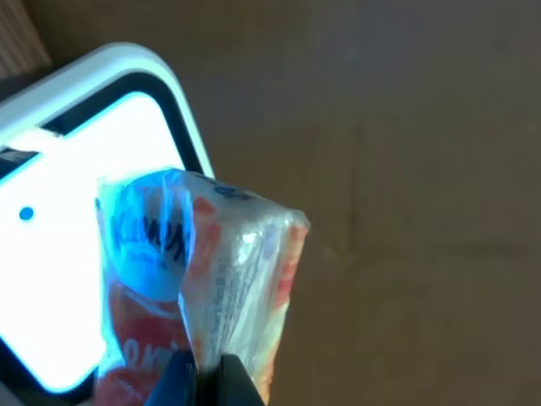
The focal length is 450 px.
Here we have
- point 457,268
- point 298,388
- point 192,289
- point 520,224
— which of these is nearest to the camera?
point 192,289

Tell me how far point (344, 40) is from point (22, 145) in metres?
0.135

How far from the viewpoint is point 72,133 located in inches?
4.04

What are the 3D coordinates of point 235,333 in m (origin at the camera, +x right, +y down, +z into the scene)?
(-0.007, 0.026, 0.089)

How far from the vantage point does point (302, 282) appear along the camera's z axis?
0.268m

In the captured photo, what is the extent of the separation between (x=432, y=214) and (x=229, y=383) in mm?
170

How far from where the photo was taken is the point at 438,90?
0.189 meters

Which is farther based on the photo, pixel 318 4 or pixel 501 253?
pixel 501 253

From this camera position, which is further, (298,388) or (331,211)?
(298,388)

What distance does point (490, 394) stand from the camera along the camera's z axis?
11.19 inches

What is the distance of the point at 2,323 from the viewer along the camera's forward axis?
0.311 ft

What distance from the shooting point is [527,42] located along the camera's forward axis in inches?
6.79

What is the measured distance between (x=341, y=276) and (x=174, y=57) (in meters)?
0.148

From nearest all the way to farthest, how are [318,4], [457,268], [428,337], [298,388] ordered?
[318,4] → [457,268] → [428,337] → [298,388]

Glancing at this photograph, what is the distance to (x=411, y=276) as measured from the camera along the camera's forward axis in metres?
0.247

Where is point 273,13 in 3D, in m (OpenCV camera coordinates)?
(0.001, -0.077, 0.185)

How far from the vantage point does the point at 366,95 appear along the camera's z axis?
0.197 metres

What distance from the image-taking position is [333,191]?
8.95 inches

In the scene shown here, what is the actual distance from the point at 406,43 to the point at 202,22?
8.4cm

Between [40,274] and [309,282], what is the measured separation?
0.186m

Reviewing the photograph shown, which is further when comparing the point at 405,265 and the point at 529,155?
the point at 405,265

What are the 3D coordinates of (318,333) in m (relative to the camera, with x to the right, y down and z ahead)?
(0.030, 0.083, 0.291)

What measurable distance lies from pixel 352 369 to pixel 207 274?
9.75 inches
